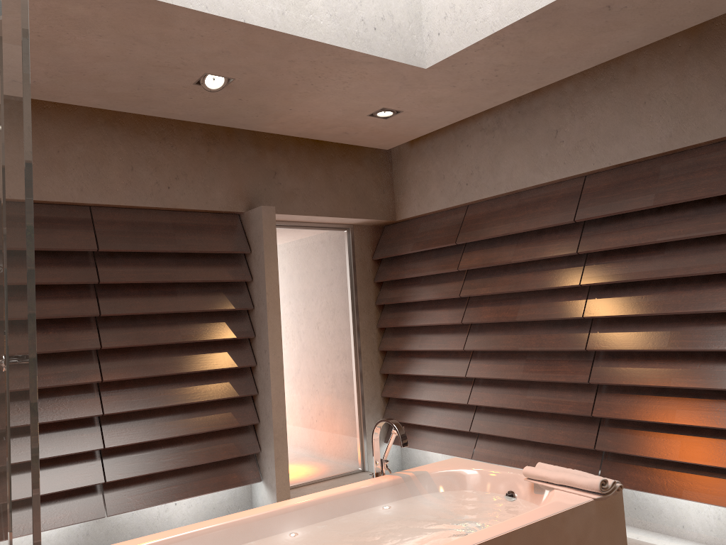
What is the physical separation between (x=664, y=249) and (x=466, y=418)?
183 cm

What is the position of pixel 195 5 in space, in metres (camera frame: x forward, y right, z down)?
(2.55, -0.68, -1.08)

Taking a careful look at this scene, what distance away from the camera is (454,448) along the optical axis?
14.9 feet

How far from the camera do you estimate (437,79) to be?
3454 millimetres

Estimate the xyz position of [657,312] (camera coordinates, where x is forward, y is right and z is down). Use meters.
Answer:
(3.31, 1.55, 0.21)

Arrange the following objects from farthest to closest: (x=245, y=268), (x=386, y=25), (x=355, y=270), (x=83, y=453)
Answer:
(x=355, y=270)
(x=245, y=268)
(x=83, y=453)
(x=386, y=25)

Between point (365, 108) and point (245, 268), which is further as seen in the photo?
point (245, 268)

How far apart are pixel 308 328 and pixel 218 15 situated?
2.73 metres

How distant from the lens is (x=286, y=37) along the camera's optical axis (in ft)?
9.31

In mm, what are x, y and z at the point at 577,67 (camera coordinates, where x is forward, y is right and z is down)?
(3407, 1162, -1112)

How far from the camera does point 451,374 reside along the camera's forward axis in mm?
4541

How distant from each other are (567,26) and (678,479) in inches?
92.4

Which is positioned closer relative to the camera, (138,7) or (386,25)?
(138,7)

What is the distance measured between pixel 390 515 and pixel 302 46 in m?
2.11

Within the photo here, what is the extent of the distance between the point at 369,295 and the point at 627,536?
258cm

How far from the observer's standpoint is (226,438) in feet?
13.4

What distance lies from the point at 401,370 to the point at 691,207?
250 cm

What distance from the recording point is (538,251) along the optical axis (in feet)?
13.0

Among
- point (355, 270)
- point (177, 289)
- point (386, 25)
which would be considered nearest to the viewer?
point (386, 25)

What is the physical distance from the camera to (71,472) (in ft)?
11.5

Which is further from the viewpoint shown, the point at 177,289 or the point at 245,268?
the point at 245,268

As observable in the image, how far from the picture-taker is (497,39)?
3.00 metres

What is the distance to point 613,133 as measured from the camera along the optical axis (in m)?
3.59
